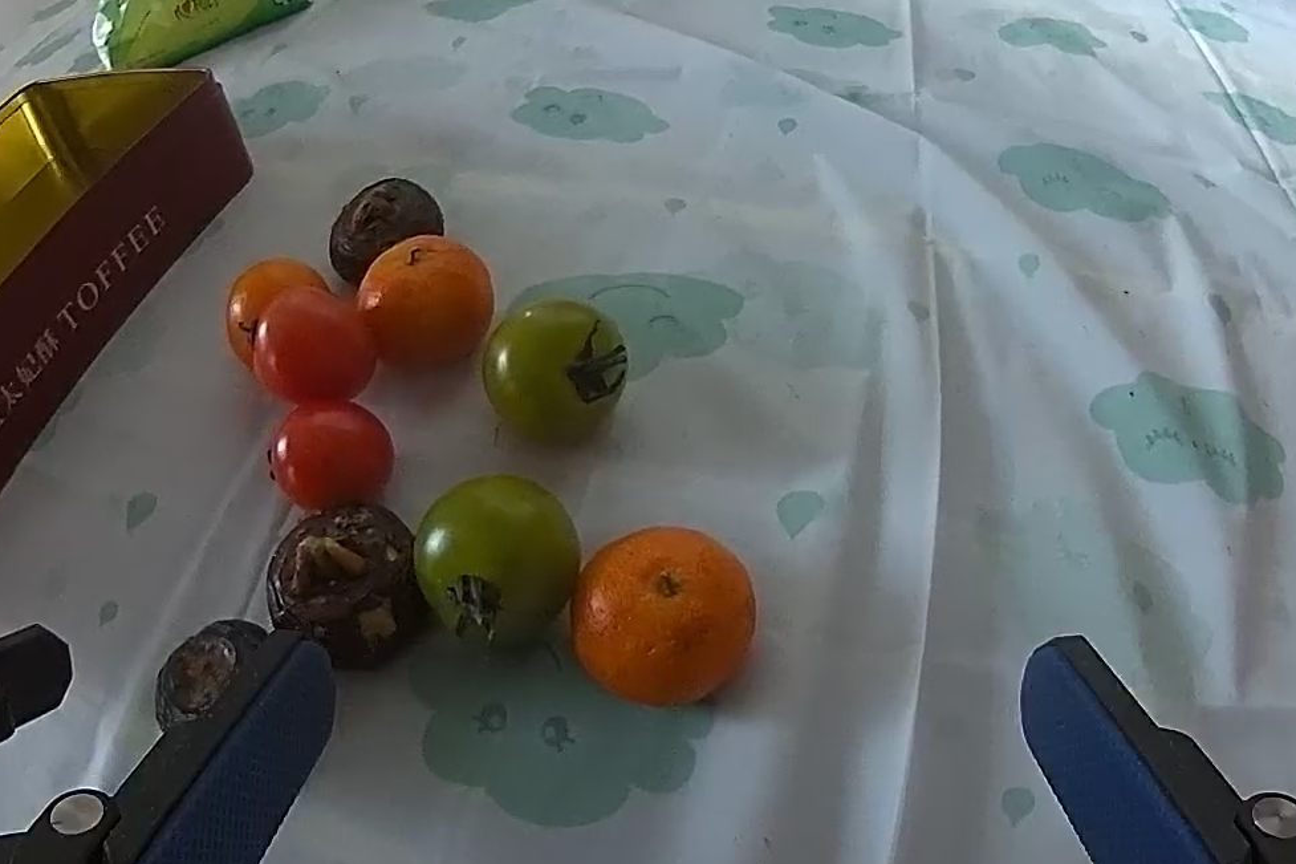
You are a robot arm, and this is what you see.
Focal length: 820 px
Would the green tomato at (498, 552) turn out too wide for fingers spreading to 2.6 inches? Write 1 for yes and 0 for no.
0
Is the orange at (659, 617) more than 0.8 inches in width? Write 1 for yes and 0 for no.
1
